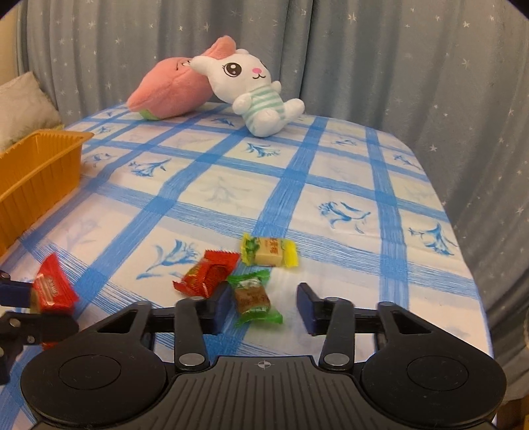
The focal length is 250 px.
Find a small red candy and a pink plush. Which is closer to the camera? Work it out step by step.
Small red candy: pixel (210, 273), depth ≈ 16.3 cm
Pink plush: pixel (172, 90), depth ≈ 38.5 cm
Compare the depths: 16.3 < 38.5
Closer: small red candy
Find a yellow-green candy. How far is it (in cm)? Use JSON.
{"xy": [269, 253], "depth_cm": 19.0}
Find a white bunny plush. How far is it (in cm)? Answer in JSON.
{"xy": [255, 92], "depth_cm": 34.6}
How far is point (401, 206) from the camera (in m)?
0.27
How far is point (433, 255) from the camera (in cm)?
20.8
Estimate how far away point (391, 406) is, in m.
0.04
